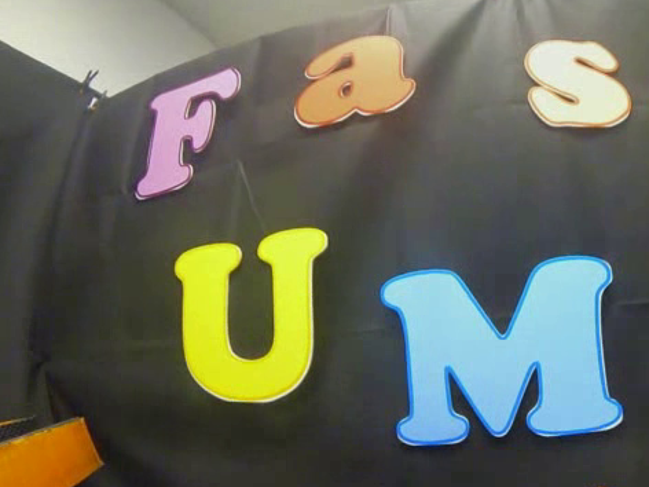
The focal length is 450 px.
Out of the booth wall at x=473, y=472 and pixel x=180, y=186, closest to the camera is the booth wall at x=473, y=472.
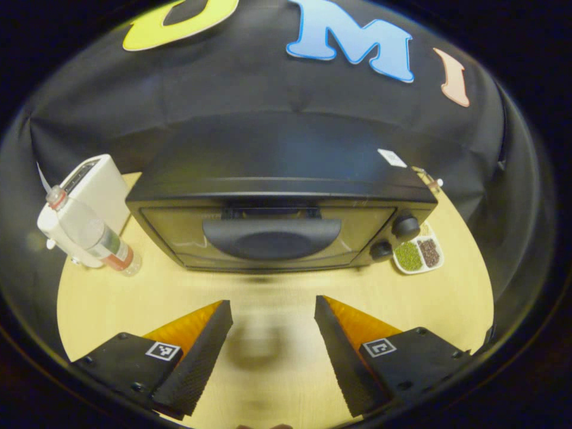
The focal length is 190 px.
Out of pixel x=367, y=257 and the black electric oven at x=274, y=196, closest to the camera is the black electric oven at x=274, y=196.
